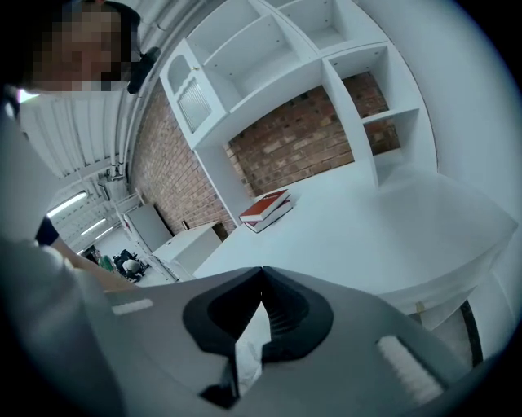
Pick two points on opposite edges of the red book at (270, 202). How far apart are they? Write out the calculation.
Physical size ≈ 25.1 cm
Endpoints: (247, 221), (287, 189)
Apparent size = sqrt((287 - 247)^2 + (221 - 189)^2) = 51 px
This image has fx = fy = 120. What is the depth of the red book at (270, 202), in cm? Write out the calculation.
Depth = focal length * physical size / apparent size = 120 * 25.1 / 51 = 59.1 cm
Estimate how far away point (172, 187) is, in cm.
134.1
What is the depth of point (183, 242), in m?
1.08
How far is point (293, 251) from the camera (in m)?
0.33
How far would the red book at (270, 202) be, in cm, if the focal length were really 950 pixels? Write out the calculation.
Depth = focal length * physical size / apparent size = 950 * 25.1 / 51 = 467.5 cm
